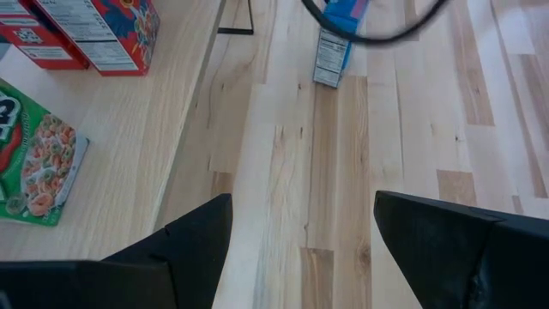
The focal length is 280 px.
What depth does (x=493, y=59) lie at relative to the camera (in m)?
0.44

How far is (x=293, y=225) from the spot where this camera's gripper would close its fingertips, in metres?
0.24

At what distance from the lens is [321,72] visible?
1.319ft

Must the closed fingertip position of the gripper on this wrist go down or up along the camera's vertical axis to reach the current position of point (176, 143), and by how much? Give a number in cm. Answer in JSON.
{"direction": "up", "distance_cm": 3.0}

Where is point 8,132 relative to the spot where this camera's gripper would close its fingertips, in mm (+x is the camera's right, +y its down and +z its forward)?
(-166, -33, 50)

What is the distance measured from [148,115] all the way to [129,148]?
0.03 m

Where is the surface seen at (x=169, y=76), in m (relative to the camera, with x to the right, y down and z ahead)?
(-0.097, -0.072, 0.249)

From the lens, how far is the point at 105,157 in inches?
8.58

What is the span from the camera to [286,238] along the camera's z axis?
33.3cm

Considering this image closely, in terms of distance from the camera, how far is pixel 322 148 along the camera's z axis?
0.38m

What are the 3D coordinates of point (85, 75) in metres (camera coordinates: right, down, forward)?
(-0.176, -0.074, 0.252)

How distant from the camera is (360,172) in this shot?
36.4 centimetres

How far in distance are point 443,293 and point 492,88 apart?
465 mm

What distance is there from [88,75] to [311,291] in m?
0.31

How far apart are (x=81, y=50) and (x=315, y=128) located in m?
0.28

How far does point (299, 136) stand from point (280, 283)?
0.19 m

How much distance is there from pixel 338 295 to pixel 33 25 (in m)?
0.37

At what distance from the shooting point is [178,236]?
69mm

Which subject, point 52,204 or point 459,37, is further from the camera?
point 459,37

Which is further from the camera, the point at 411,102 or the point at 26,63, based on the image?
the point at 411,102

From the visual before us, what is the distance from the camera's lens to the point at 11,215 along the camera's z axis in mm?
164

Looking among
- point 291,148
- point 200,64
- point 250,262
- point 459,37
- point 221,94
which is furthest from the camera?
point 459,37

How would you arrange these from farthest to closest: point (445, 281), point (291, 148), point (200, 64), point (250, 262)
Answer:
point (291, 148) > point (250, 262) > point (200, 64) > point (445, 281)

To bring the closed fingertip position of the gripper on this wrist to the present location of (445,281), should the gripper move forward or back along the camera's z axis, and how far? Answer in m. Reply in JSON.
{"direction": "back", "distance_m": 0.040}

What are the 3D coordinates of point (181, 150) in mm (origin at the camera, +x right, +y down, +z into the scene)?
(-78, -5, 226)

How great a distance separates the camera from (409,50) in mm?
447
